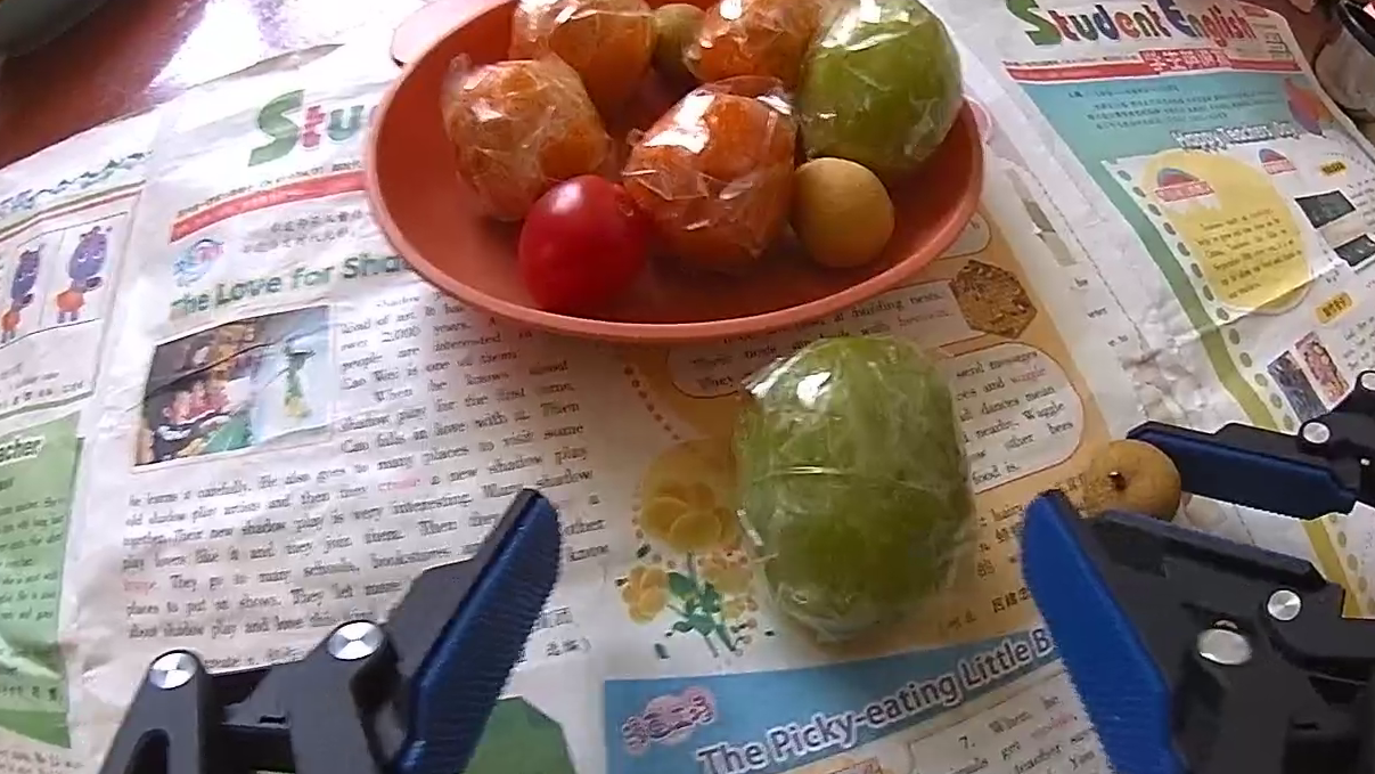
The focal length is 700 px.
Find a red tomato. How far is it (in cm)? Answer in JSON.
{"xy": [581, 249], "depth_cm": 13.7}
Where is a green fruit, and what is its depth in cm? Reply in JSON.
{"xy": [853, 480], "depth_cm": 11.0}
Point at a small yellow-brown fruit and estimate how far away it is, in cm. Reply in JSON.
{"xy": [841, 202], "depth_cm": 16.0}
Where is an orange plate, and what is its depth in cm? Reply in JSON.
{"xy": [423, 206], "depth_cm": 14.7}
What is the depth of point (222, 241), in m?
0.149
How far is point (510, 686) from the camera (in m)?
0.114
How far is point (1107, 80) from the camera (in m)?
0.257
